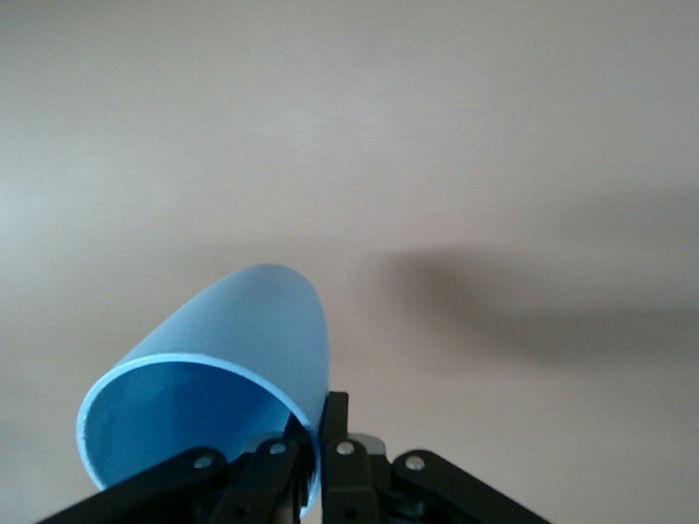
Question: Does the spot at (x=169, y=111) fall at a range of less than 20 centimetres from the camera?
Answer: no

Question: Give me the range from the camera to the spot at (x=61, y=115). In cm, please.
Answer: The camera is 41.4 centimetres from the spot at (x=61, y=115).

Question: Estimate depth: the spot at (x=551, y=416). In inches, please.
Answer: Roughly 12.1 inches from the viewpoint.

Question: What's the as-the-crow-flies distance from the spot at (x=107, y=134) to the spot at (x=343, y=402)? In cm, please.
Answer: I'd say 37.8 centimetres.

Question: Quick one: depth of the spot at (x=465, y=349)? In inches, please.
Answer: Estimated at 12.5 inches.

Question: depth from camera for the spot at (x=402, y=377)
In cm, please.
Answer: It's roughly 34.3 centimetres from the lens.

